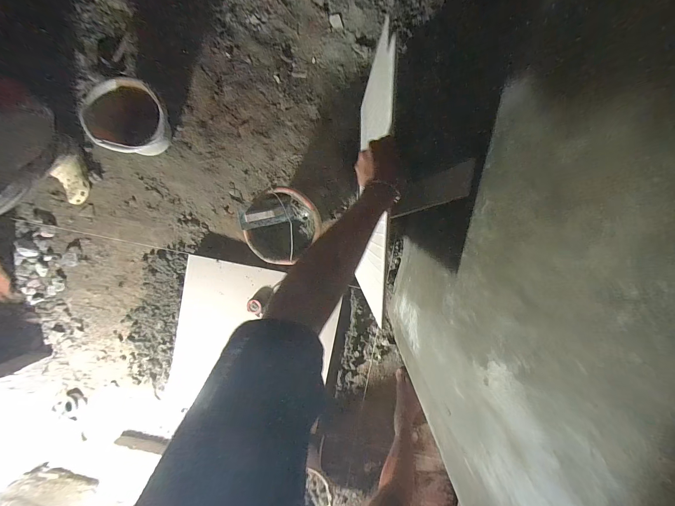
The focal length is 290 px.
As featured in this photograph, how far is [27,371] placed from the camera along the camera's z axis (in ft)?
3.625

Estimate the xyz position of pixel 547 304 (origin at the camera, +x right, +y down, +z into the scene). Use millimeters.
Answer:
(216, 53, 301)

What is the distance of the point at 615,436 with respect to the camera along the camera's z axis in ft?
0.677

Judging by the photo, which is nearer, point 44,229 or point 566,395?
point 566,395

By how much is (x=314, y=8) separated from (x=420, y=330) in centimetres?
113.0

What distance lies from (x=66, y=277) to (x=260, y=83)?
1080 mm

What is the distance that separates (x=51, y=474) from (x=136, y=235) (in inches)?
37.94

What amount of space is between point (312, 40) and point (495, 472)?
1267 mm

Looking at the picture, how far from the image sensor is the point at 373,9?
3.310 feet

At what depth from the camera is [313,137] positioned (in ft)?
3.554

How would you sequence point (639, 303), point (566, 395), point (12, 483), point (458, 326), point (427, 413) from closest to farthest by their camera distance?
point (639, 303)
point (566, 395)
point (458, 326)
point (427, 413)
point (12, 483)

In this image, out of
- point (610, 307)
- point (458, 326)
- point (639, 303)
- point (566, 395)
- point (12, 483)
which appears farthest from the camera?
point (12, 483)

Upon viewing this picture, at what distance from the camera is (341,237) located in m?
1.043

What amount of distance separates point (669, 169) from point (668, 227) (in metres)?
0.044

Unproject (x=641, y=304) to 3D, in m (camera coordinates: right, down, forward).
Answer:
(0.217, 0.037, 0.209)

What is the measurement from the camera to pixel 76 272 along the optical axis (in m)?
1.158

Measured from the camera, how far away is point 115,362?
3.897ft

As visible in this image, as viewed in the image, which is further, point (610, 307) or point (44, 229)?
point (44, 229)

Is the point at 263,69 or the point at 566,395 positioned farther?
the point at 263,69

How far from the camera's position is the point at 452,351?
494mm

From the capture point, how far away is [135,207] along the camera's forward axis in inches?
44.17

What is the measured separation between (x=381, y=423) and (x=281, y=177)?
3.382 feet

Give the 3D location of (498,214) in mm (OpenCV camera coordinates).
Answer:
(239, -57, 434)
